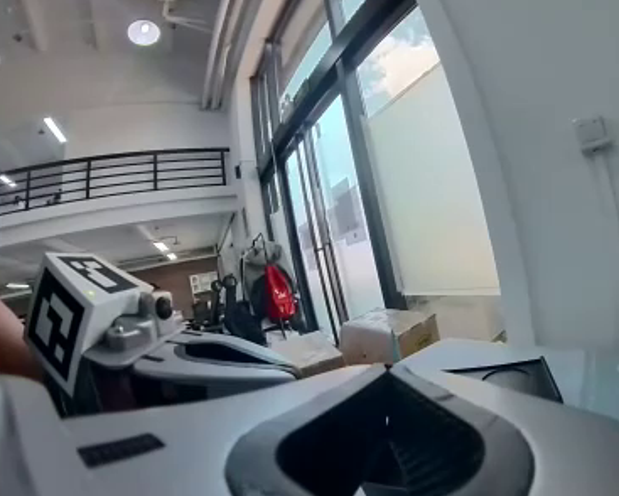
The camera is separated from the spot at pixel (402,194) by 1.4 m.
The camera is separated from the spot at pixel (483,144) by 0.6 m.
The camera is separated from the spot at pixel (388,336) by 1.0 m.
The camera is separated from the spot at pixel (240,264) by 3.2 m.
